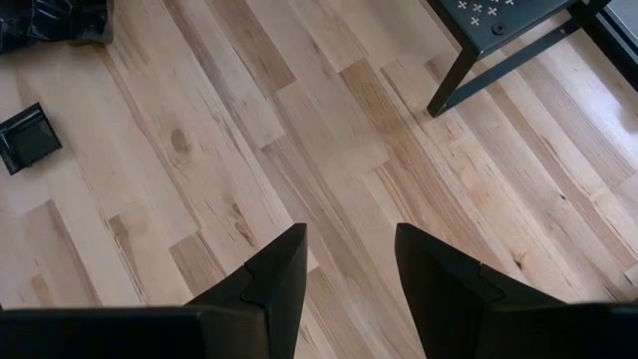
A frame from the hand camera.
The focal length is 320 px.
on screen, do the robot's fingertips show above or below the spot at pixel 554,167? Below.
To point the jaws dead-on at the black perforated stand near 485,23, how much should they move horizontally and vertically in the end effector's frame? Right: 4.2 inches and up: 3.2 inches.
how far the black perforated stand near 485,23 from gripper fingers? Approx. 8.4 inches.
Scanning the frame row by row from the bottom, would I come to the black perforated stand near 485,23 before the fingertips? No.
